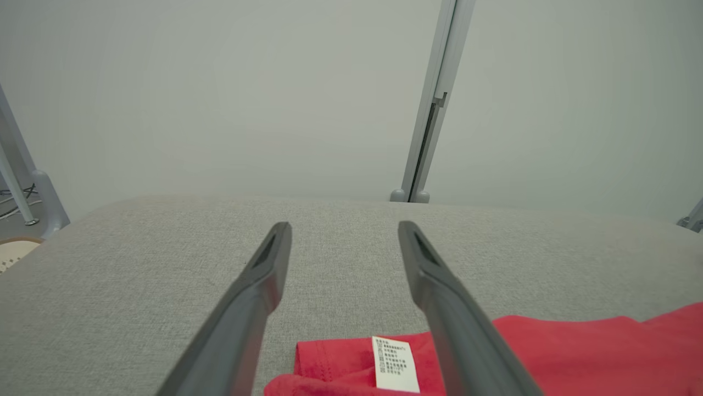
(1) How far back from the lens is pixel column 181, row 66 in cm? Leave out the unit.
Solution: 57.5
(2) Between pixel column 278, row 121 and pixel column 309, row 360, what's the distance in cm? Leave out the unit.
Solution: 59.1
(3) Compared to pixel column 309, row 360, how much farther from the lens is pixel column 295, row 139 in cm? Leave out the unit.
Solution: 50.1
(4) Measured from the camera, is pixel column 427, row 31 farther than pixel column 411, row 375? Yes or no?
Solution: yes
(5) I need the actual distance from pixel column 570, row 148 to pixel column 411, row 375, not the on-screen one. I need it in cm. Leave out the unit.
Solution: 86.3
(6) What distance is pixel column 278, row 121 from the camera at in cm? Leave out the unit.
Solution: 65.3
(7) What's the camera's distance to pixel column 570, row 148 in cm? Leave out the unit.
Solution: 73.9
